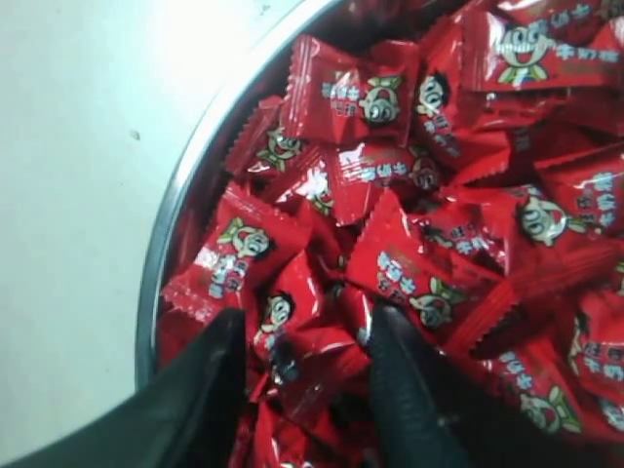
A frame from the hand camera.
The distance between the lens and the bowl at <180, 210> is 15.4 centimeters.
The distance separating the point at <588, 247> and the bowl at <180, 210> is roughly 11.5 centimeters.
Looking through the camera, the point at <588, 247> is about 11.8 centimeters away.
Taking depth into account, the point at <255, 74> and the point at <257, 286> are 6.4 centimeters apart.
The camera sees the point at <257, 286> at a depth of 14.2 centimeters.
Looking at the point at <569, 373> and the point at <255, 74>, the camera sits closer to the point at <569, 373>.
